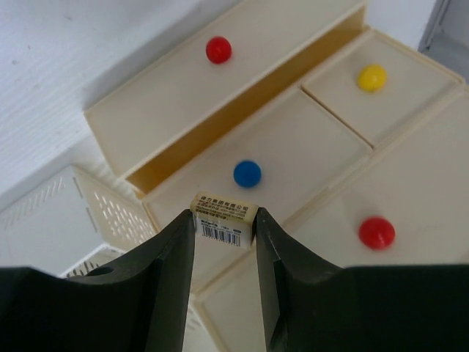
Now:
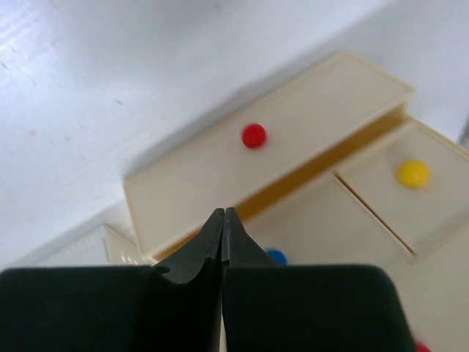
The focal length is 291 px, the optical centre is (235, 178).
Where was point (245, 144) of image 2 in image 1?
[210, 59]
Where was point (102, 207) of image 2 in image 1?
[66, 144]
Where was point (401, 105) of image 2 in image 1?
[360, 13]
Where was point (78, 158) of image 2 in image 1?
[31, 86]
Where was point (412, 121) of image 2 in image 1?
[370, 30]
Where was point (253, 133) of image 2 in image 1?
[218, 46]
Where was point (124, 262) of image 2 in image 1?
[98, 201]
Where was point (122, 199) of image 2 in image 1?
[87, 131]
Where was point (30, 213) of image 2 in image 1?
out of view
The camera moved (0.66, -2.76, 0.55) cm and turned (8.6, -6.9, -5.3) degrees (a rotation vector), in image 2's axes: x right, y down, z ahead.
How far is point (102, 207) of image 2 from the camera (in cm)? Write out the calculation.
Same point in image 1: (66, 144)
Lens distortion: small
Corrected for the turn = (66, 144) rotated by (-8.6, 6.9, 5.3) degrees = (113, 176)
Shift in y = 176 − 207 = -31 px
Pixels from centre = 176 − 178 = -2 px
Depth = (focal length × move down − pixels from centre × move ahead) / shift = (291 × (-2.76) − (-2) × 0.55) / (-31) = (-803.16 − (-1.1)) / (-31) = -802.06 / (-31) = 25.9 cm
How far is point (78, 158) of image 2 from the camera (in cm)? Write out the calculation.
Same point in image 1: (31, 86)
Lens distortion: small
Corrected for the turn = (31, 86) rotated by (-8.6, 6.9, 5.3) degrees = (92, 122)
Shift in y = 122 − 158 = -36 px
Pixels from centre = 122 − 178 = -56 px
Depth = (focal length × move down − pixels from centre × move ahead) / shift = (291 × (-2.76) − (-56) × 0.55) / (-36) = (-803.16 − (-30.8)) / (-36) = -772.36 / (-36) = 21.5 cm
